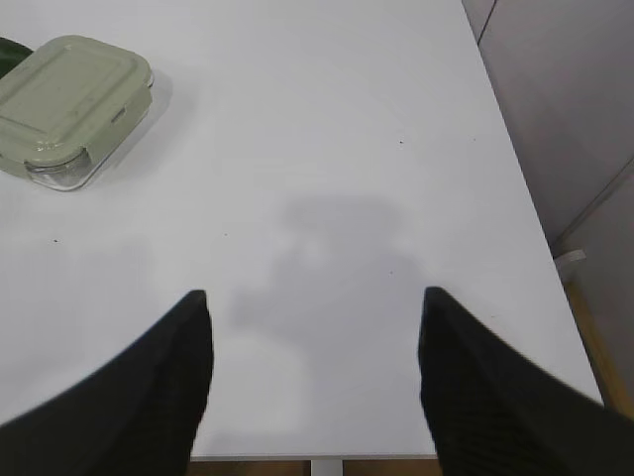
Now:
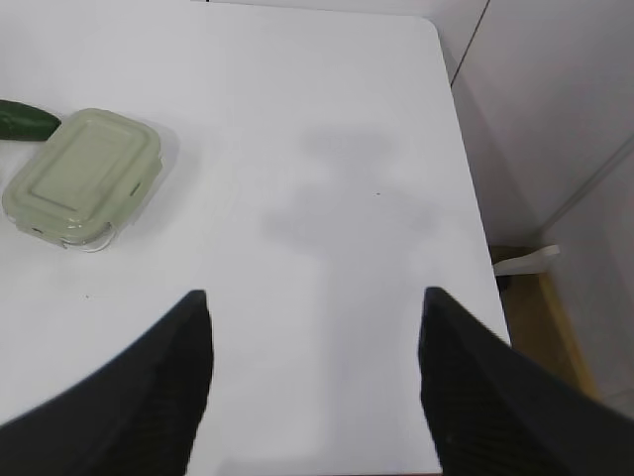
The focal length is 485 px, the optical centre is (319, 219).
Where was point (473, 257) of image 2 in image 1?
[513, 209]
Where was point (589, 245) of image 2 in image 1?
[618, 246]
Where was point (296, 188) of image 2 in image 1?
[306, 135]
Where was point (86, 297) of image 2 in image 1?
[55, 241]
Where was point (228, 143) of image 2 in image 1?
[228, 88]
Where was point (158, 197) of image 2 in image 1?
[147, 140]
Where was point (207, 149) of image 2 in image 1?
[205, 93]
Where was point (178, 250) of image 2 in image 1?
[168, 194]
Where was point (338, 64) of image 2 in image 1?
[350, 18]
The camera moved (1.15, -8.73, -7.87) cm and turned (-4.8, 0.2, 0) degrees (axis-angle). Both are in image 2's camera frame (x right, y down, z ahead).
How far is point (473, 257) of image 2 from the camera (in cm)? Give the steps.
Same point in image 1: (513, 209)
Lens distortion: small
With the camera's turn undone = (513, 209) rotated by (4.8, -0.2, 0) degrees = (512, 168)
Shift in y = 168 - 257 = -89 px
Pixels from centre = 168 - 219 = -51 px
Depth = (focal length * move down - pixels from centre * move ahead) / shift = (485 * (-8.73) - (-51) * (-7.87)) / (-89) = (-4234.05 - 401.37) / (-89) = -4635.42 / (-89) = 52.1 cm
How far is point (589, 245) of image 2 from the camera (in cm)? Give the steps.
Same point in image 1: (618, 246)
Lens distortion: small
With the camera's turn undone = (618, 246) rotated by (4.8, -0.2, 0) degrees = (615, 205)
Shift in y = 205 - 245 = -40 px
Pixels from centre = 205 - 219 = -14 px
Depth = (focal length * move down - pixels from centre * move ahead) / shift = (485 * (-8.73) - (-14) * (-7.87)) / (-40) = (-4234.05 - 110.18) / (-40) = -4344.23 / (-40) = 108.6 cm
